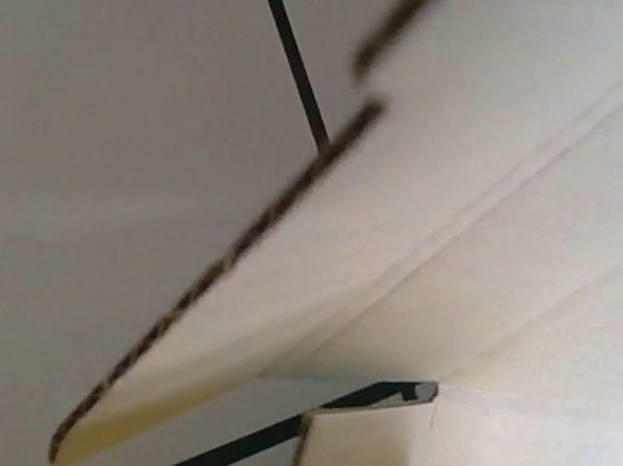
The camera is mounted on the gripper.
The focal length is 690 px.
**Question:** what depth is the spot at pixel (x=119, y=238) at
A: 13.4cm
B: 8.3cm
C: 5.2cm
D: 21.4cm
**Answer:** A

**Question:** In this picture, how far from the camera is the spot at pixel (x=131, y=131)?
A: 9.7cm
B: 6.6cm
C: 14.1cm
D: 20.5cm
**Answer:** C

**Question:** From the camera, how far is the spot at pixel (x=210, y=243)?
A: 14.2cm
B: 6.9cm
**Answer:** A

